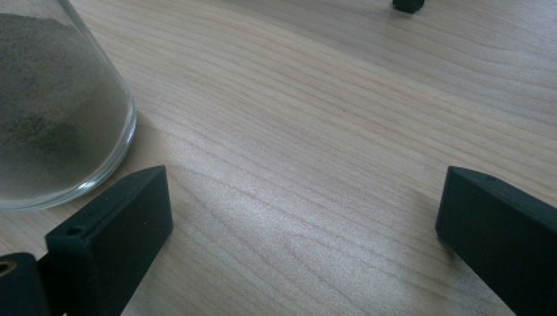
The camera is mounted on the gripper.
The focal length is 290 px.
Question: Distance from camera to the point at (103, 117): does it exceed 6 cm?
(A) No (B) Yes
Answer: (B) Yes

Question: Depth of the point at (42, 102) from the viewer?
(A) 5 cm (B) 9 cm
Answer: (B) 9 cm

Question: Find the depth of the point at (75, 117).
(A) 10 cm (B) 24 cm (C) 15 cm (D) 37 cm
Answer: (A) 10 cm

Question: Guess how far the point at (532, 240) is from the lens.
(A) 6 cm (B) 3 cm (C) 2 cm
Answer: (A) 6 cm

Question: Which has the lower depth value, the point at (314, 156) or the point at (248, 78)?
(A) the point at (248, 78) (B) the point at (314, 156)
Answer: (B) the point at (314, 156)

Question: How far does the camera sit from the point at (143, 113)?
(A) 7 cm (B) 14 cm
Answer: (B) 14 cm

